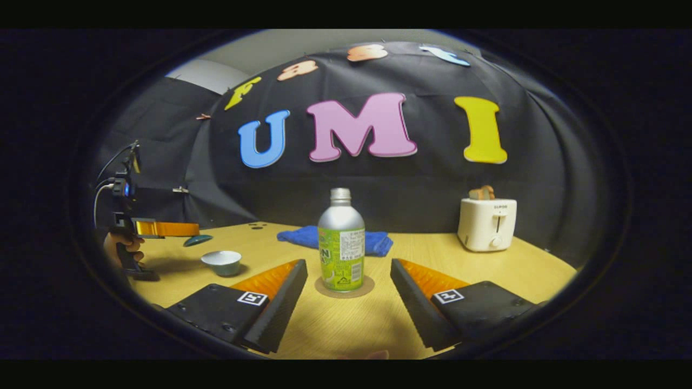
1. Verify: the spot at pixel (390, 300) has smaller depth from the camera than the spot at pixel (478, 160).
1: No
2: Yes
2: Yes
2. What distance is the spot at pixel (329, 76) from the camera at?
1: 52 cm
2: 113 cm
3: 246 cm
1: 52 cm
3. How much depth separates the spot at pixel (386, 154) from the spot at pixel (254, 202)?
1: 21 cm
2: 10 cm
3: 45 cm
1: 21 cm
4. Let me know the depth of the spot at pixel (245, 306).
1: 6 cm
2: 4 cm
1: 6 cm
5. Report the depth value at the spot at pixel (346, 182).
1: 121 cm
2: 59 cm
2: 59 cm
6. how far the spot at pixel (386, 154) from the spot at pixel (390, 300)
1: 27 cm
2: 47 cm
2: 47 cm
